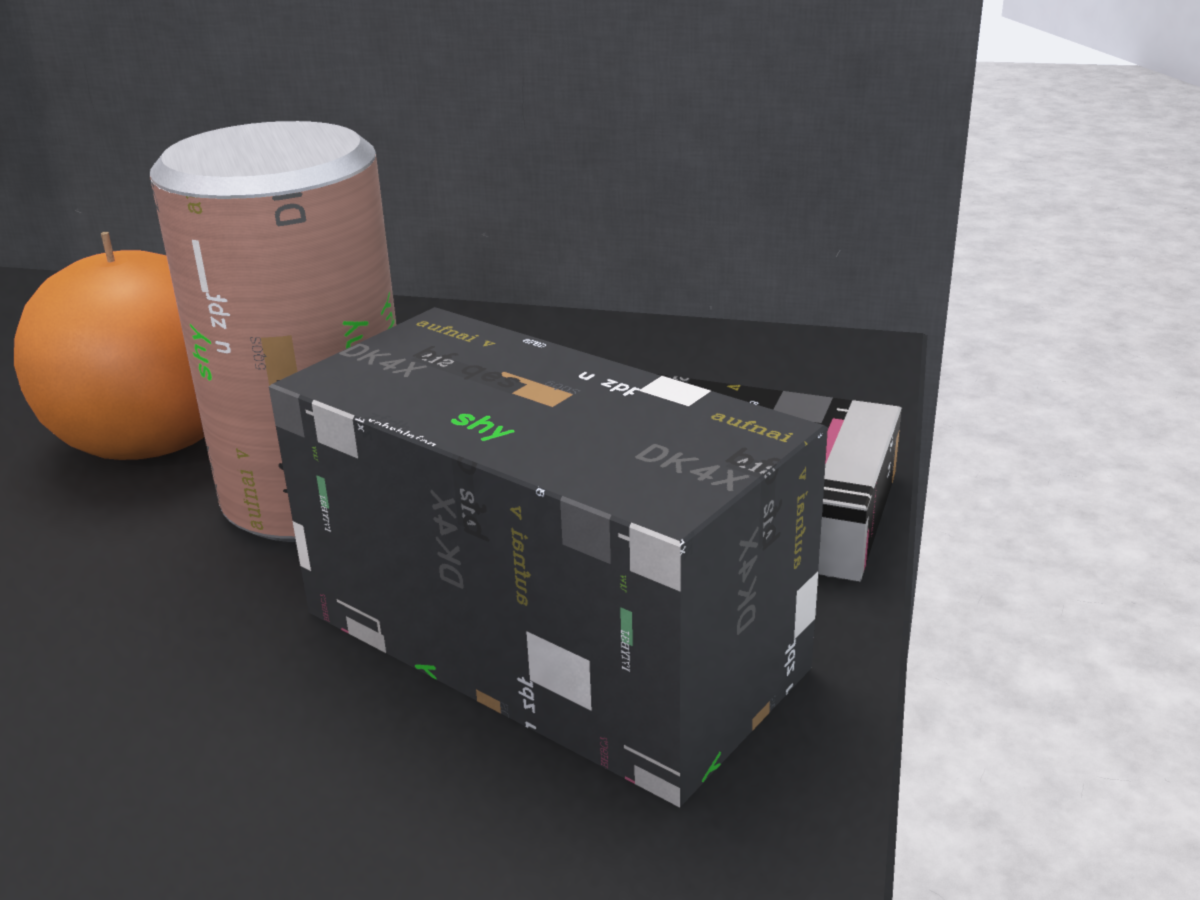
Q1. As seen in the photo, which lies farther from the camera: the box at <560, 537> or the can at <268, 283>?
a: the box b: the can
A1. b

Q2. How far back from the lens is the surface at <1170, 698>?
a: 86.2 centimeters b: 148.5 centimeters
A2. b

Q3. Give me the range from the camera to the surface at <349, 238>.
a: 36.9 centimeters b: 11.2 centimeters c: 20.3 centimeters
A3. a

Q4. The surface at <113, 451> is it farther from camera than the surface at <195, 157>?
a: Yes b: No
A4. a

Q5. how far apart the surface at <560, 490> and the can at <268, 283>
a: 19.8 centimeters b: 12.8 centimeters c: 30.6 centimeters d: 47.2 centimeters
A5. b

Q6. What's the distance to the surface at <270, 432> from the camera position?
a: 9.0 centimeters b: 79.9 centimeters c: 18.6 centimeters d: 38.5 centimeters
A6. d

Q7. Tell me the distance from the camera to the surface at <118, 363>.
a: 20.8 centimeters b: 83.6 centimeters c: 41.7 centimeters
A7. c

Q8. Estimate the true distance between the surface at <349, 238> and the box at <560, 537>.
a: 8.9 centimeters b: 13.2 centimeters c: 19.6 centimeters
A8. b

